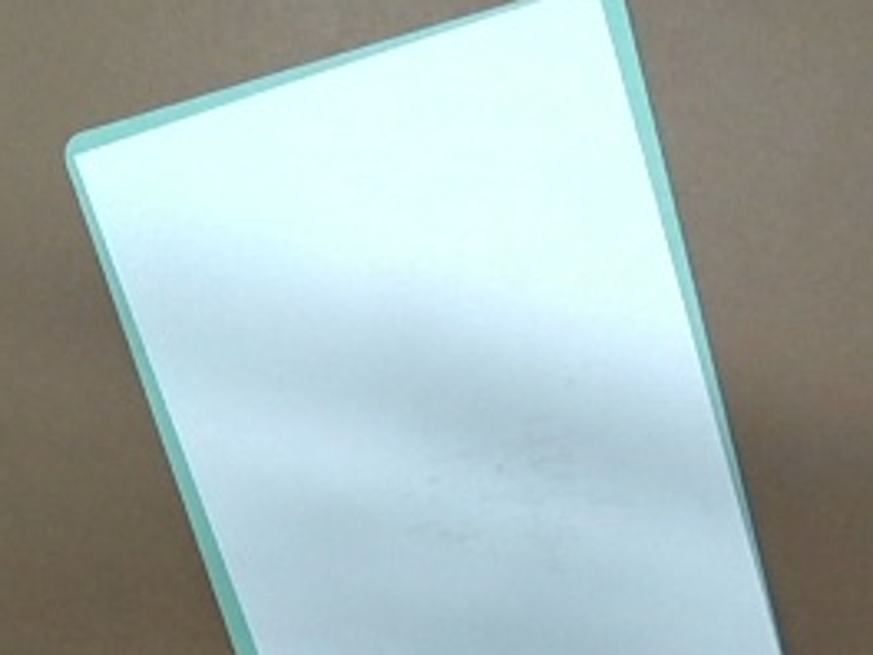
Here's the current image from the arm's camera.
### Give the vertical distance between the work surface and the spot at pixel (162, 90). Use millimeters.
0 millimetres.

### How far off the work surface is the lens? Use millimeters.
515 millimetres.

